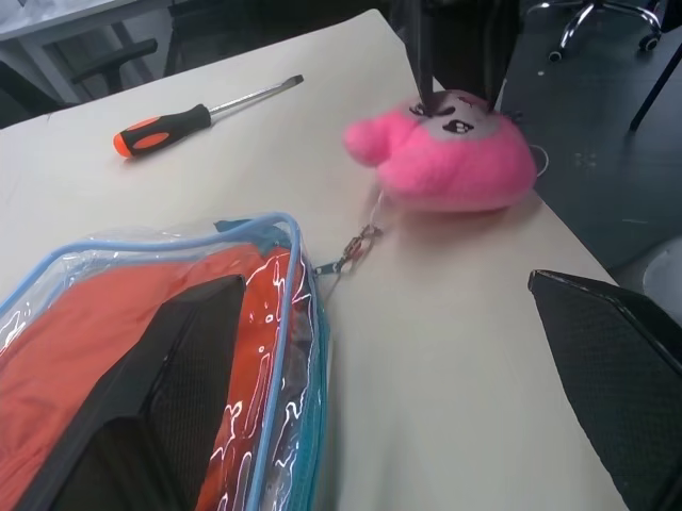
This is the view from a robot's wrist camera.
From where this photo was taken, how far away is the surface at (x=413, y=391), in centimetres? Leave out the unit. 21.5
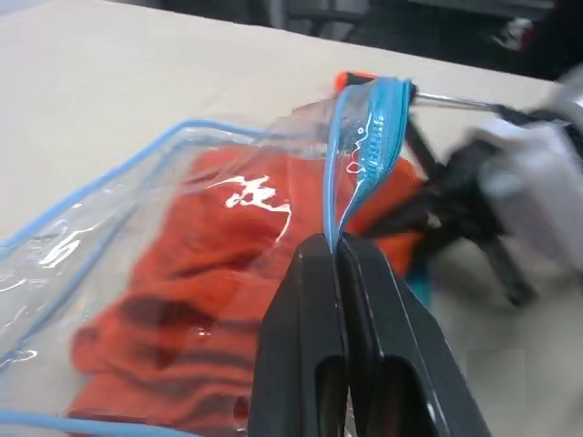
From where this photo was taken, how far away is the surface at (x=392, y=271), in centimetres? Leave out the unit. 7.2
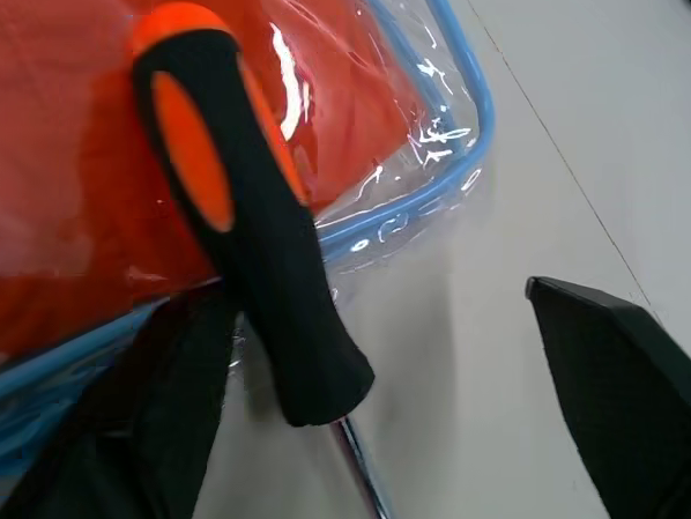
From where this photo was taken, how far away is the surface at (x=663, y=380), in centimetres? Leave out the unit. 6.2
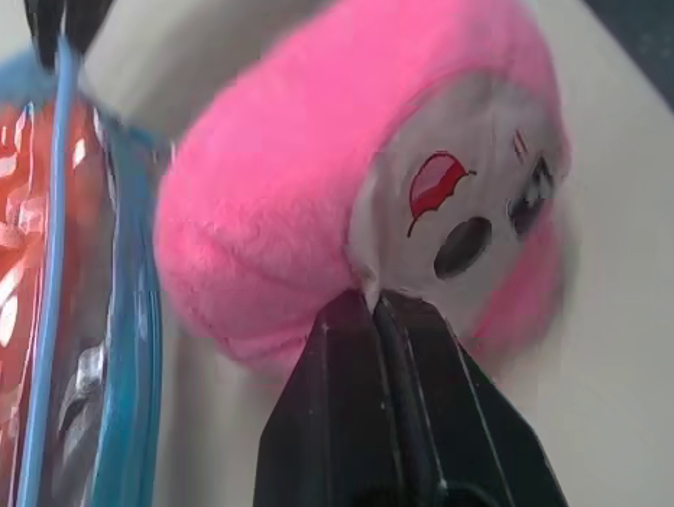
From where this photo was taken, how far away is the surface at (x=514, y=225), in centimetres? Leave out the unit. 12.1
